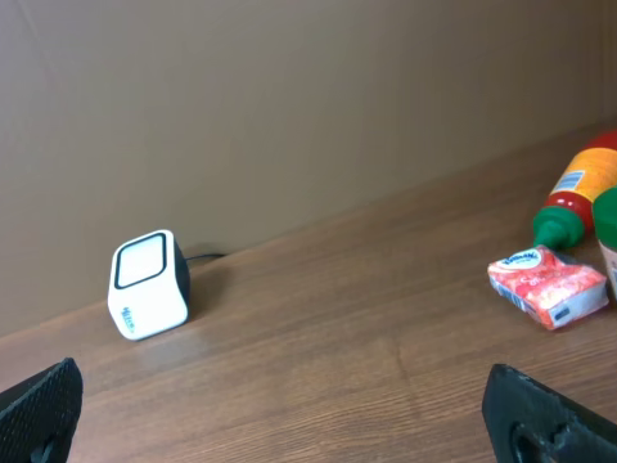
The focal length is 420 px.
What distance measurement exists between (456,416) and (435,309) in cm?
11.6

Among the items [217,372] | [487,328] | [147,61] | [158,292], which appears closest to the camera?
[487,328]

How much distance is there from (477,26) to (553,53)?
12.1cm

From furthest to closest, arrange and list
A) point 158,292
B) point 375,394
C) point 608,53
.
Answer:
point 608,53 > point 158,292 > point 375,394

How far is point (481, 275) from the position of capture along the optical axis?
41.6 centimetres

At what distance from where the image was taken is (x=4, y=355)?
1.921 ft

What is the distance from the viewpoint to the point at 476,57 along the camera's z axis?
58.0 centimetres

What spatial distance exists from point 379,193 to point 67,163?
1.479ft

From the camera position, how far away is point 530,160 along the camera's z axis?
1.974ft

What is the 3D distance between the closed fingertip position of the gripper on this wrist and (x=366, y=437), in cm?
23.6

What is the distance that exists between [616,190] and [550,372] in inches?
5.48

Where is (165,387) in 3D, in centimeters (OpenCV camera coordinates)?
(-14.5, 15.8, 41.3)

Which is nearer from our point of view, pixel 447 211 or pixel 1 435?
pixel 1 435

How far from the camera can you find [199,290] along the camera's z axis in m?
0.571

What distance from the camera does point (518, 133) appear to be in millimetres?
632

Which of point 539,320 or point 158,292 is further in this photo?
point 158,292

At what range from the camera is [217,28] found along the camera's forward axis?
0.518 m

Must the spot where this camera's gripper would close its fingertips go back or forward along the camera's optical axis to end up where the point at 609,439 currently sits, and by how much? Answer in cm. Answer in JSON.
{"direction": "back", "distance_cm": 3.0}

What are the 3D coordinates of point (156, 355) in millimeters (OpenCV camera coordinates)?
(-174, 142, 466)

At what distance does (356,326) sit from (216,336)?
0.531ft

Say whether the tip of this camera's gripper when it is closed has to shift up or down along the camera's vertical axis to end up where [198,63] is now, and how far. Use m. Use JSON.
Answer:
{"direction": "up", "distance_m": 0.252}

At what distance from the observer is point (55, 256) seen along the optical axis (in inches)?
23.85

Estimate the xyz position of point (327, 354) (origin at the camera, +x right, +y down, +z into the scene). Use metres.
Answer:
(0.017, 0.113, 0.384)

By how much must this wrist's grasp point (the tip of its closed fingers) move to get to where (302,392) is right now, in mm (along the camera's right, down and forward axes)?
(1, 102, 257)

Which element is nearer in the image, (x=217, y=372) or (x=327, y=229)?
(x=217, y=372)

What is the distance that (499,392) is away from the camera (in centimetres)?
9.1

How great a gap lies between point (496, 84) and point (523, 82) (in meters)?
0.040
